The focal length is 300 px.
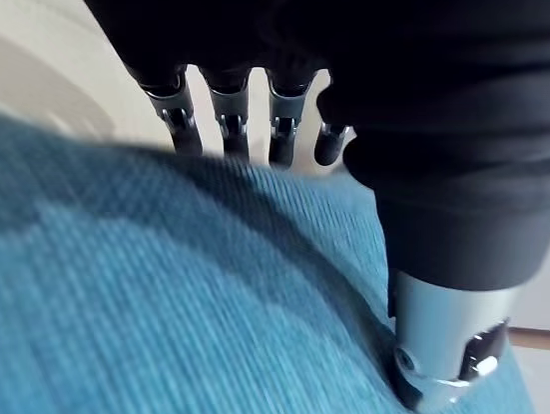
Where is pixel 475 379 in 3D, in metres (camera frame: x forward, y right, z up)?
(0.102, 0.070, -0.060)

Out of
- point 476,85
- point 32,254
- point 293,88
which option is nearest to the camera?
point 476,85

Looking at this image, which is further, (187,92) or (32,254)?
(187,92)

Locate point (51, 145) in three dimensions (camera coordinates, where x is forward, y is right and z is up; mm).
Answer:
(102, -72, 20)

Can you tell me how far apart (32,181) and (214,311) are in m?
0.065

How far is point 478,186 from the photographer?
0.062 meters

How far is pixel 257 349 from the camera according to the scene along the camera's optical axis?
0.095 m

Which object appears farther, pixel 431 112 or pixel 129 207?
pixel 129 207

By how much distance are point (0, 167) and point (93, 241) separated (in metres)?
0.034

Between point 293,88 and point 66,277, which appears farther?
point 293,88

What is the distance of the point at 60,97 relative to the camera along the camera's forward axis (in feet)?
0.540

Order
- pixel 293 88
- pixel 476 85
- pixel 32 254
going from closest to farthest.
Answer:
pixel 476 85 < pixel 32 254 < pixel 293 88

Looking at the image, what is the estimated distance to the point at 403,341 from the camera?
104 millimetres

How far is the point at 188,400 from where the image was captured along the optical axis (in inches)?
3.00

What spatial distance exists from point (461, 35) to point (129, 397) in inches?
3.99

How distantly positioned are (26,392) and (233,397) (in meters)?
0.046

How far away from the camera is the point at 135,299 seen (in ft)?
0.280

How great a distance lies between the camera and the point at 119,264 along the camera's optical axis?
8.9 cm

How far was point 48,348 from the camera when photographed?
73 millimetres

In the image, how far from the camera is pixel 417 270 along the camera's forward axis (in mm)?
82

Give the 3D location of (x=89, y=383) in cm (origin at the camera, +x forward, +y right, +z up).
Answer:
(7.2, -4.2, -4.0)

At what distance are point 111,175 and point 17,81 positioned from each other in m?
0.100

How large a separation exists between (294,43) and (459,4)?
0.112 feet
